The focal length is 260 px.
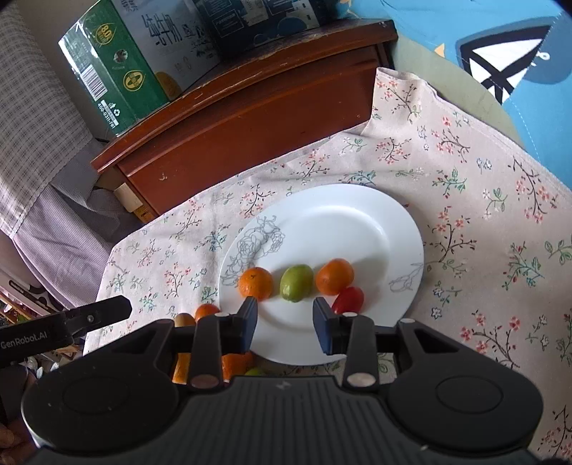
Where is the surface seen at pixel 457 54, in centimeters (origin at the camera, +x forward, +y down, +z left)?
(15.7, -16.9, -15.9)

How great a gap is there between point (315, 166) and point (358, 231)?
146 mm

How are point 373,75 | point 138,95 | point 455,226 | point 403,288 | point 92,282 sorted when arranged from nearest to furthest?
point 403,288 < point 455,226 < point 138,95 < point 373,75 < point 92,282

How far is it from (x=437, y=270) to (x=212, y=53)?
0.582 m

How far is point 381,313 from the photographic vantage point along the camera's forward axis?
0.633 feet

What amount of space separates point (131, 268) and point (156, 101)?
27.1 cm

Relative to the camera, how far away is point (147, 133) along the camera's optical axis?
0.322m

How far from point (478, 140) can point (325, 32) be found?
248 mm

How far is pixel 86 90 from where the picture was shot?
0.862 ft

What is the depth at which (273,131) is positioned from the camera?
0.365 m

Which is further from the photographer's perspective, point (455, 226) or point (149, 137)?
point (149, 137)

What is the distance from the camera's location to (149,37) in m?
0.255

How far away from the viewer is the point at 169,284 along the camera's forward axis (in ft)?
1.103

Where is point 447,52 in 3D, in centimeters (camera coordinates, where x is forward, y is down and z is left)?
(17.0, -18.0, -15.8)

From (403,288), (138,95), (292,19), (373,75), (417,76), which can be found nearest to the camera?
(403,288)

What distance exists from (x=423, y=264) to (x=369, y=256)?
55 mm

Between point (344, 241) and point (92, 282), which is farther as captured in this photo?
point (92, 282)

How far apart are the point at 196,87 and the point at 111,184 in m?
0.412

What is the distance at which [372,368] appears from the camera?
62 mm

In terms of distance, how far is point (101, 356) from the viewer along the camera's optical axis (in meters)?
0.057

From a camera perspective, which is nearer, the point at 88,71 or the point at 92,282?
the point at 88,71

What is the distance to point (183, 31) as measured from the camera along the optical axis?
1.142 feet

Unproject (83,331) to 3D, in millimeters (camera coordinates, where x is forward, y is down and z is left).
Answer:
(135, 62, 135)
